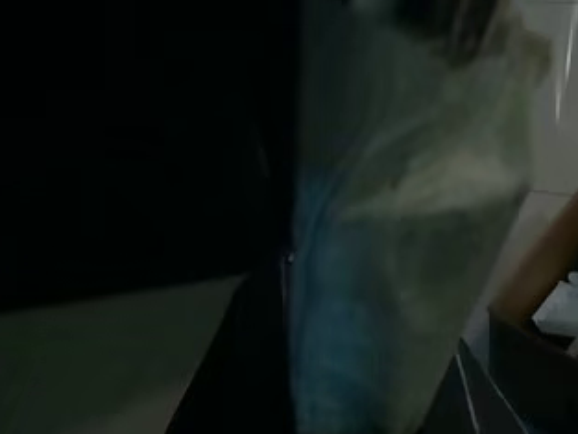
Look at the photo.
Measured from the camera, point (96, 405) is 93.2 centimeters away.
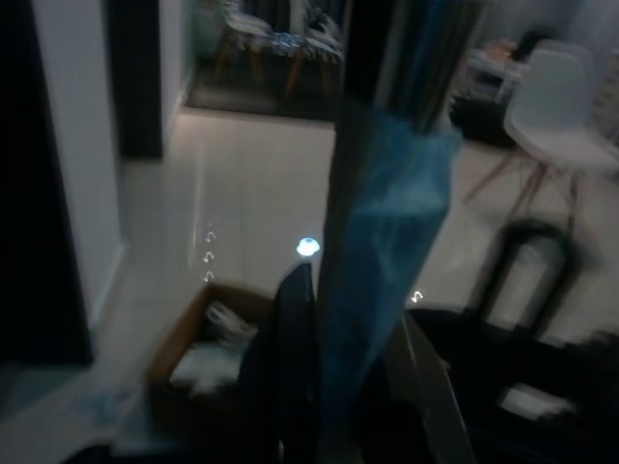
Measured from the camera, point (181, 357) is 80.8 centimeters away.
